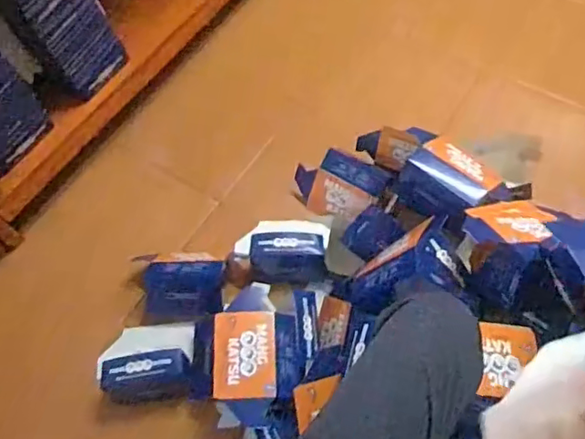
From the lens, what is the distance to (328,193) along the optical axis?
145.1 cm

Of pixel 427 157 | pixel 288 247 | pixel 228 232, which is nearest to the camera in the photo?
pixel 427 157

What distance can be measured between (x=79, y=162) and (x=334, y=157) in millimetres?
691

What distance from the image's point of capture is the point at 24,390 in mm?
1406

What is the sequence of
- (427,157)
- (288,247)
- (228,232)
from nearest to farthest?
(427,157)
(288,247)
(228,232)

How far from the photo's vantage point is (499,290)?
1.070m

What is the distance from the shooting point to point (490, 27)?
1839 millimetres

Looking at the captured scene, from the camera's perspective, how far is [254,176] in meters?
1.724

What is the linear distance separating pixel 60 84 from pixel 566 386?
1.354 m

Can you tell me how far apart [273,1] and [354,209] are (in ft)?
2.444

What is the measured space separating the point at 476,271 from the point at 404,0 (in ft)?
3.679

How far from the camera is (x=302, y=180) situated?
1475 mm

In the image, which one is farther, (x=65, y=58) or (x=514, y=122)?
(x=514, y=122)

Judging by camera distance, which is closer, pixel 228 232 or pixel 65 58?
pixel 65 58

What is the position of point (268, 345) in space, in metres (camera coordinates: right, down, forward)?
(-0.049, 0.262, 1.182)

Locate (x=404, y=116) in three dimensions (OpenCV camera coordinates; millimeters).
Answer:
(354, -327, 1789)

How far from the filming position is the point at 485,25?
184.3 centimetres

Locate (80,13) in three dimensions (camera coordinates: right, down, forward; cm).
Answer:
(-52.9, -51.5, 142.9)

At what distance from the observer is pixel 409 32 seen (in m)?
1.821

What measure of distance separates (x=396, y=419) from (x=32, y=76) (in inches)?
47.51

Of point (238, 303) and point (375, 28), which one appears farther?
point (375, 28)

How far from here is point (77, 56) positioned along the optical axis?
1.462m

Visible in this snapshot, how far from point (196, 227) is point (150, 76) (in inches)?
17.61
